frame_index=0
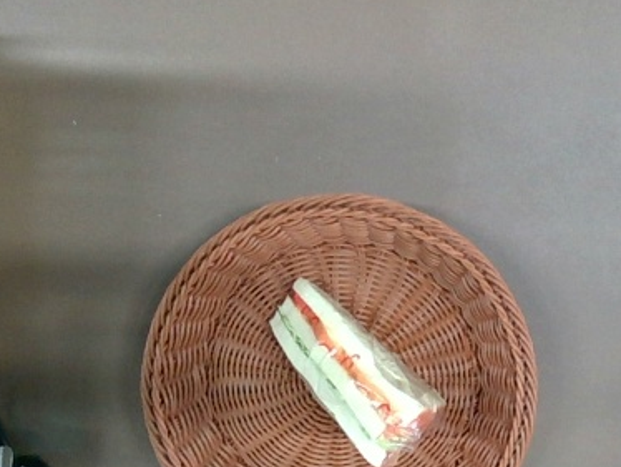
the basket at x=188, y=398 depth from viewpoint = 510mm
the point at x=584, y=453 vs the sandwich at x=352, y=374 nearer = the sandwich at x=352, y=374
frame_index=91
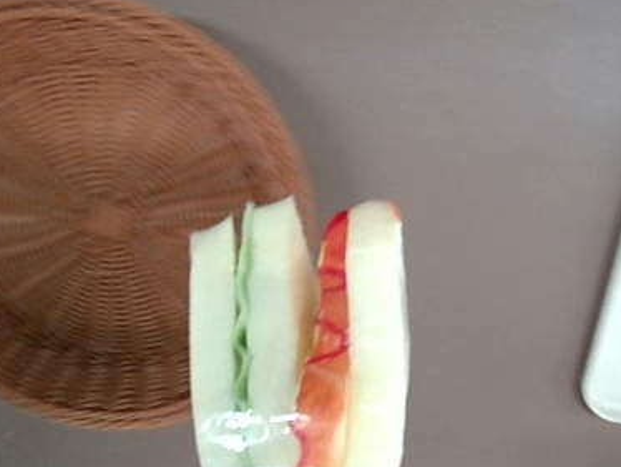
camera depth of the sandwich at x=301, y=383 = 127mm
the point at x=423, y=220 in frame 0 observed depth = 455mm
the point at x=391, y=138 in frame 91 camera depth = 476mm
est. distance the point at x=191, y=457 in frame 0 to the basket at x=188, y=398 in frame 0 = 46mm
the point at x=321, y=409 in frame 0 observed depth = 506mm
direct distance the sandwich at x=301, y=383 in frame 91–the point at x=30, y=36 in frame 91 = 384mm
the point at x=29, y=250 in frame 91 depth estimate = 498mm
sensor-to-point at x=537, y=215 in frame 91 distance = 479mm
